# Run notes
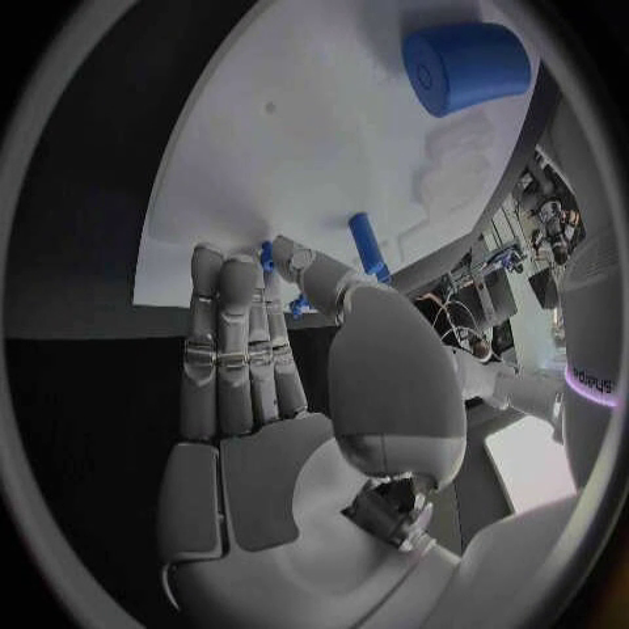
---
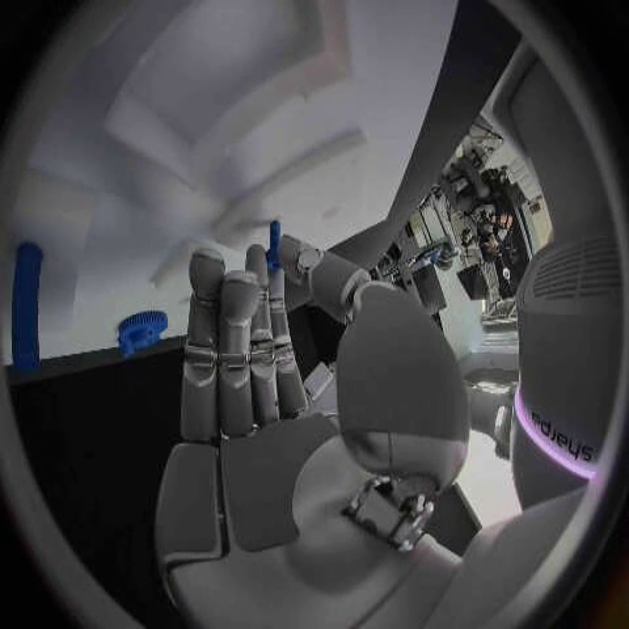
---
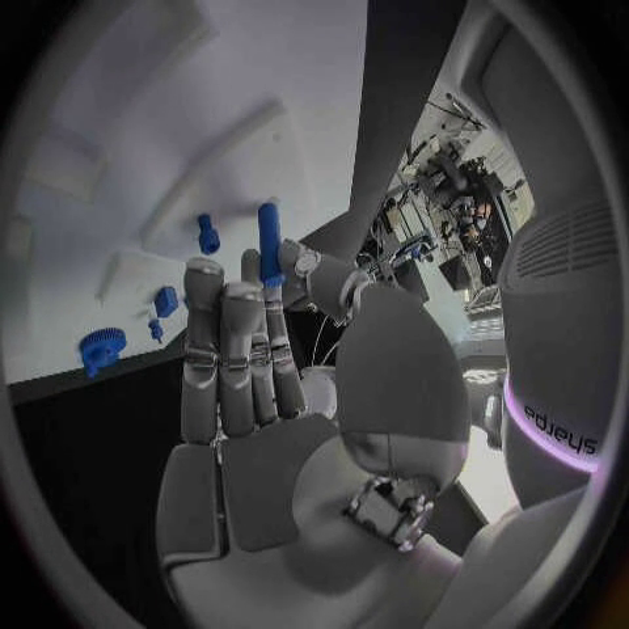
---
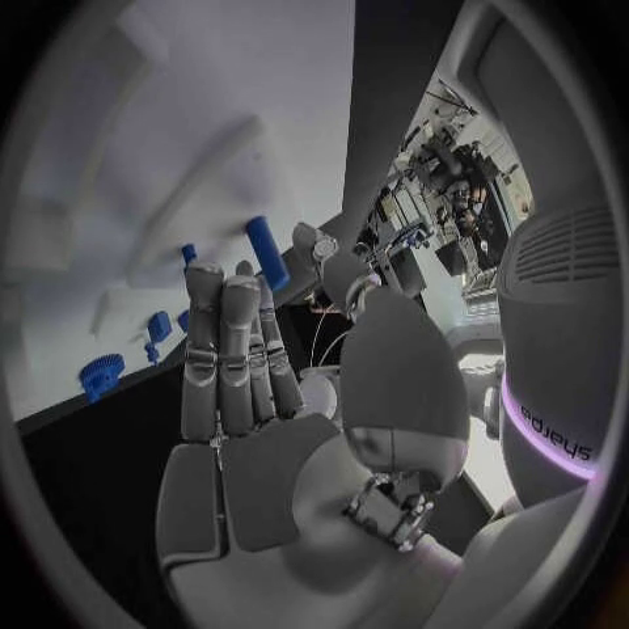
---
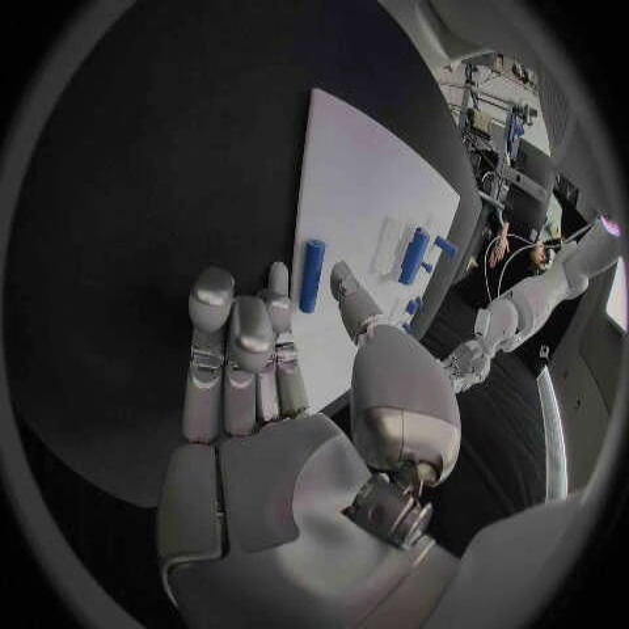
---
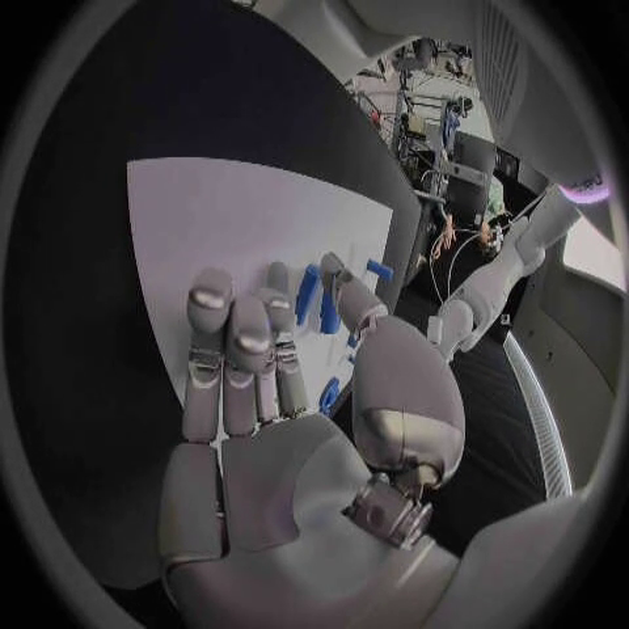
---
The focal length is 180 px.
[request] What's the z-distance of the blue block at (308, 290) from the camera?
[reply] 0.166m.
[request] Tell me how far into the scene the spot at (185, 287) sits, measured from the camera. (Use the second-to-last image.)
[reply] 0.099m.
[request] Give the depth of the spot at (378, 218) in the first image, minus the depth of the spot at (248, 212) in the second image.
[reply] 0.045m.
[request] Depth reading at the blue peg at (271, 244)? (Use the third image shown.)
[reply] 0.118m.
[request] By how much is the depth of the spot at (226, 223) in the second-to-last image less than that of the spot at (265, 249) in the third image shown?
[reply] 0.022m.
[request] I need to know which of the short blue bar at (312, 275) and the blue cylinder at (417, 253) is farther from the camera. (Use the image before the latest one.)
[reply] The blue cylinder.
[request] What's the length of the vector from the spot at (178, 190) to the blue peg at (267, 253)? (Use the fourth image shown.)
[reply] 0.062m.
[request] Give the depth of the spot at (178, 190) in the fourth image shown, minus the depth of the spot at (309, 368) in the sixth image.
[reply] -0.189m.
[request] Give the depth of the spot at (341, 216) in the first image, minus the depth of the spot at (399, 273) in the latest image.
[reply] -0.422m.
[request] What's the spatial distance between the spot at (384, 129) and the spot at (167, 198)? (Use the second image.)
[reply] 0.125m.
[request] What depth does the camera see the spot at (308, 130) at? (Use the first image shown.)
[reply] 0.065m.
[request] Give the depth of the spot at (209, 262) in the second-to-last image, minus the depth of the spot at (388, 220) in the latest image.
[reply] -0.208m.
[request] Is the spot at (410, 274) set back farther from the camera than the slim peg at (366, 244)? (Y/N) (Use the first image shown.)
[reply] Y.
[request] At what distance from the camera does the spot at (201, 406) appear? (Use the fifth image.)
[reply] 0.073m.
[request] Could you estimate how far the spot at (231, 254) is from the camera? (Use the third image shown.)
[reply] 0.163m.
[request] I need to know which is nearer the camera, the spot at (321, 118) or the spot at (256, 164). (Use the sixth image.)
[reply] The spot at (256, 164).
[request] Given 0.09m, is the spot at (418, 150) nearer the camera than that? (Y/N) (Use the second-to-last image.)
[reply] N.
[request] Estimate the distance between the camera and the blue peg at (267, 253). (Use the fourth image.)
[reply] 0.110m.
